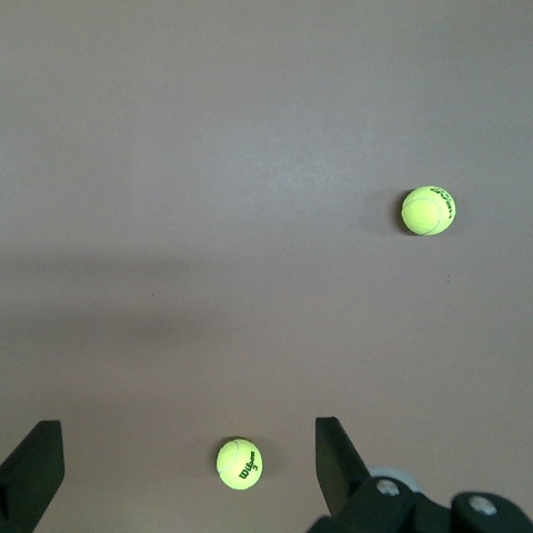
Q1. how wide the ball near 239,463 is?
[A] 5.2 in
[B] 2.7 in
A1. [B] 2.7 in

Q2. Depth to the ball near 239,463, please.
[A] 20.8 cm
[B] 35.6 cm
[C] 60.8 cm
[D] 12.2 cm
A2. [C] 60.8 cm

